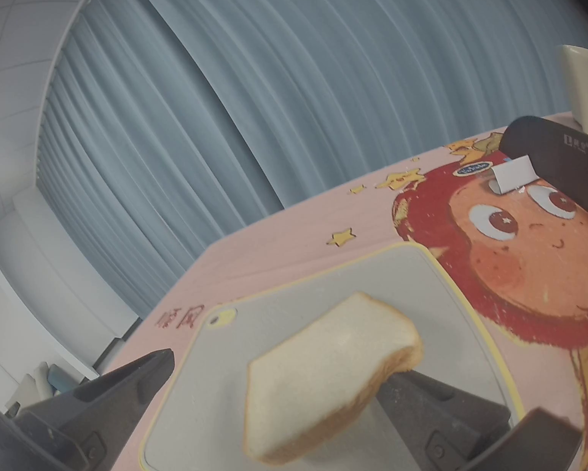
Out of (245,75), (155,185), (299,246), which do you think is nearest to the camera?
(299,246)

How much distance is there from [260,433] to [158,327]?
0.965 feet

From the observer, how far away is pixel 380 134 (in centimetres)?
78.5

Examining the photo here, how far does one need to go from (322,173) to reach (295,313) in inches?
32.67

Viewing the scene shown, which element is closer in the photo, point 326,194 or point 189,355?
point 189,355

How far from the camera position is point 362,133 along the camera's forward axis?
79.5 centimetres

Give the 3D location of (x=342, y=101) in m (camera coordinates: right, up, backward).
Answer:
(0.212, 0.554, -0.738)

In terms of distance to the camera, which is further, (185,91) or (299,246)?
(185,91)

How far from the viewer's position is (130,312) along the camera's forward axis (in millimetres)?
2303

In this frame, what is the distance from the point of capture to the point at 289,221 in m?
0.393

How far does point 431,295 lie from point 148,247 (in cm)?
189.6

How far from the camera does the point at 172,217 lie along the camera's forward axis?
48.22 inches

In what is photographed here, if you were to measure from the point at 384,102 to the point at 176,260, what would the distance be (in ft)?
5.593

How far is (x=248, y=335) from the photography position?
0.547 ft

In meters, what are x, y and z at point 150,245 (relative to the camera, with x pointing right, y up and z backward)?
(-1.225, -0.061, -1.422)

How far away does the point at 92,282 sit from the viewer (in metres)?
1.949

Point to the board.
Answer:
[207, 437]

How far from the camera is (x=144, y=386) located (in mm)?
52

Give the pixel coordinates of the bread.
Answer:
(329, 375)
